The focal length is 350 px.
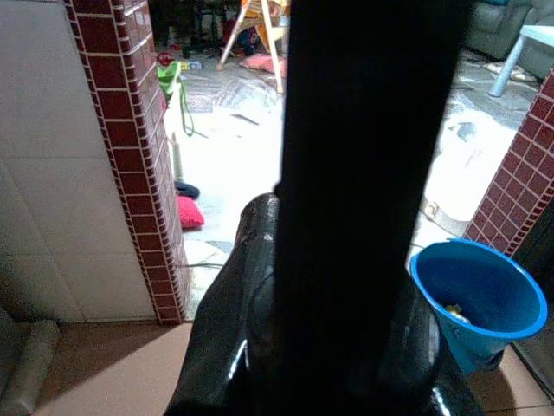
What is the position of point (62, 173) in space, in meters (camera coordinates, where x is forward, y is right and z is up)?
(0.640, -0.391, 0.057)

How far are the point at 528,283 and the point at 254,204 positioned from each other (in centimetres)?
88.9

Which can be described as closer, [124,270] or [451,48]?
[451,48]

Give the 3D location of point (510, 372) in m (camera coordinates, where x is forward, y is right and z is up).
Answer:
(0.864, 0.571, -0.411)

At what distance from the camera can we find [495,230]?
3.176 feet

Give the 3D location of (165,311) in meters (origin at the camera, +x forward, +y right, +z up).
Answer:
(0.896, -0.286, -0.270)

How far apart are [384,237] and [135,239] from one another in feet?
2.485

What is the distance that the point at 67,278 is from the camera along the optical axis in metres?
0.816

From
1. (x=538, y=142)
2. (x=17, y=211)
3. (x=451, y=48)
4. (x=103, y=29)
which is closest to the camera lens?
(x=451, y=48)

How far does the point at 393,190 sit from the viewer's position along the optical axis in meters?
0.053

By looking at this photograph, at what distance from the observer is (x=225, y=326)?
67 mm

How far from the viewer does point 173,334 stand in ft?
2.968

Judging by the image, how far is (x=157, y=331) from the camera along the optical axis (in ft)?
2.981

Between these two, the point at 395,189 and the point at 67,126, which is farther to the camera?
the point at 67,126

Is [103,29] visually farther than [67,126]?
No

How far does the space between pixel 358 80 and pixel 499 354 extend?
3.115 feet

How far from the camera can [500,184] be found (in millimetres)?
948

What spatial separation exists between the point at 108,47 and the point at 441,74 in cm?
57.0

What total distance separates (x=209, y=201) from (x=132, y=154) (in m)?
0.728

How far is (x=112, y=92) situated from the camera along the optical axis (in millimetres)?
546

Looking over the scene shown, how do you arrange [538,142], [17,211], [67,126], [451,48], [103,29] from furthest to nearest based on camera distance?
[538,142] > [17,211] > [67,126] > [103,29] > [451,48]

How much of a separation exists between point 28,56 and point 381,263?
25.23 inches

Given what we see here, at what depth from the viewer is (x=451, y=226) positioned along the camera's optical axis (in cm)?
123.4
